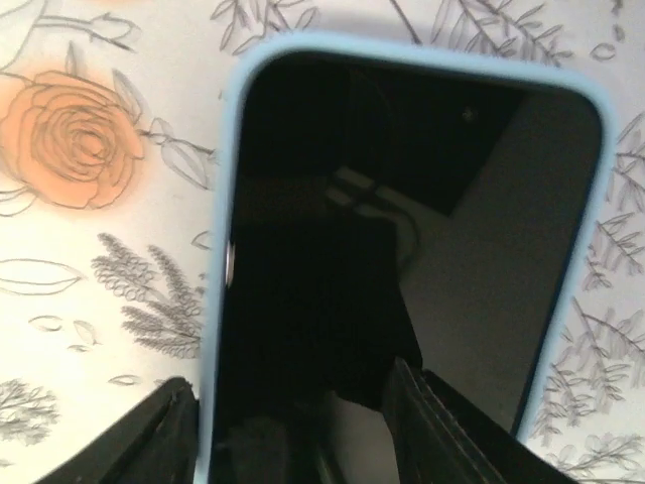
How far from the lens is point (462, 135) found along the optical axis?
0.09m

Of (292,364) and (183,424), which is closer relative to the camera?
(183,424)

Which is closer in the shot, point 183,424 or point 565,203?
point 183,424

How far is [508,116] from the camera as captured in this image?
92 millimetres

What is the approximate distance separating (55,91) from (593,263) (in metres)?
0.12

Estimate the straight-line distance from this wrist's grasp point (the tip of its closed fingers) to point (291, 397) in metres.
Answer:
0.008

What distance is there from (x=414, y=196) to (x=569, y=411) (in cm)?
7.5

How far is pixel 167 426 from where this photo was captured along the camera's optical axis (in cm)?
7.1

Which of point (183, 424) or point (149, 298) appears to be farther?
point (149, 298)

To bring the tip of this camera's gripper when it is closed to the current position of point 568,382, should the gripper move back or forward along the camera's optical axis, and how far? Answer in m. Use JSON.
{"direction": "forward", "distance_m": 0.020}

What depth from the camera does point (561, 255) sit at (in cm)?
10.3

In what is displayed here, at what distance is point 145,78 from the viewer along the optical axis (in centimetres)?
8.2

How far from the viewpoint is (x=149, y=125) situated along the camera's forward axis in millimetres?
84

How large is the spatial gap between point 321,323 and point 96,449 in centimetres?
5.1

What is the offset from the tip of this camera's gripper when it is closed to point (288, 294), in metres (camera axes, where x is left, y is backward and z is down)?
(0.004, 0.000, -0.023)

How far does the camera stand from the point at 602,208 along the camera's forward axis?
10.2 centimetres

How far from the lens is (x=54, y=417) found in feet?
0.32

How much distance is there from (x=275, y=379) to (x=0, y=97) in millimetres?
81

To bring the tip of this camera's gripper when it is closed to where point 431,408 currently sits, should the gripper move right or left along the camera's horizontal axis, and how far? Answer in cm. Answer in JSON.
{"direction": "right", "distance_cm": 2.3}

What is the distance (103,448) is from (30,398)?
0.05 m

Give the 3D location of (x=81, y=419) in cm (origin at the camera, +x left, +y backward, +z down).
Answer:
(5.8, -9.9, 4.2)

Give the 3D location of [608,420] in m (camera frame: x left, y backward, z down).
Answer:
(-0.076, -0.119, 0.048)

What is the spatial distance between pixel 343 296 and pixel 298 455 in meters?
0.04

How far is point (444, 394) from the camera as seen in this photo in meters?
0.08

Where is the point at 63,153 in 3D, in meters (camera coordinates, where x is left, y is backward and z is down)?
(0.052, -0.083, -0.018)
